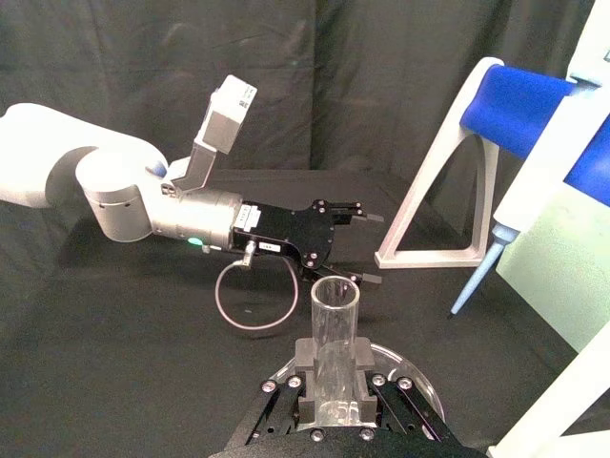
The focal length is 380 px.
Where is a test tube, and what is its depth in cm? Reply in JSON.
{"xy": [335, 295], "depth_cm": 13.9}
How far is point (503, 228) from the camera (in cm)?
30.7
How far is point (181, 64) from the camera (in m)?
0.668
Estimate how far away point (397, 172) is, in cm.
85.2
